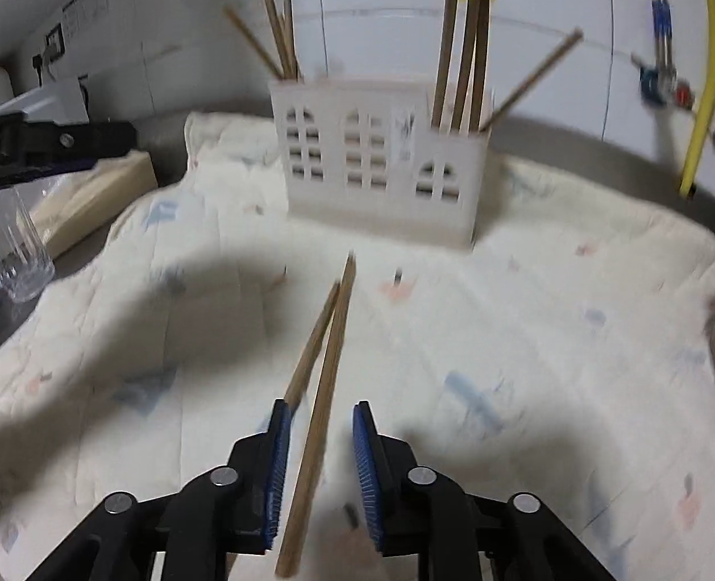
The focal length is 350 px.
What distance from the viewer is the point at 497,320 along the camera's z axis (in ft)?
0.773

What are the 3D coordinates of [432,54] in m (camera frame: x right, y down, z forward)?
(0.090, -0.262, 0.318)

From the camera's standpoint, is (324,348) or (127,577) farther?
(324,348)

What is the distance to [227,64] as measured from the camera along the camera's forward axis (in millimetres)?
394

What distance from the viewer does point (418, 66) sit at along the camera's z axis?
1.096 ft

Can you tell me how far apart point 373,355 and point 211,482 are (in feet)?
0.497

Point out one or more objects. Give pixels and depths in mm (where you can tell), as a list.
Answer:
- pale quilted cloth (546, 335): 225 mm
- clear glass (6, 254)
- white slotted utensil holder (382, 164): 279 mm

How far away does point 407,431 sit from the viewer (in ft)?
0.563

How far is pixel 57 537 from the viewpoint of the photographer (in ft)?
0.329

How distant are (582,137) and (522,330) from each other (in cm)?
23.8

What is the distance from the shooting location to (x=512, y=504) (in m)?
0.064

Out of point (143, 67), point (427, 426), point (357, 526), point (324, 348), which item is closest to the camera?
point (357, 526)

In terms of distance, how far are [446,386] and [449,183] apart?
0.534 ft

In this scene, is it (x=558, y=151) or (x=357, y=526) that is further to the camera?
(x=558, y=151)

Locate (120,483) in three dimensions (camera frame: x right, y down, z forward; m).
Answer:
(-0.128, 0.104, 0.137)

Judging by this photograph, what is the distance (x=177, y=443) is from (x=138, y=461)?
27 millimetres

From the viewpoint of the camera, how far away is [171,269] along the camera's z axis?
0.290 m

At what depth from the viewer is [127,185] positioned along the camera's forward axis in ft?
1.423
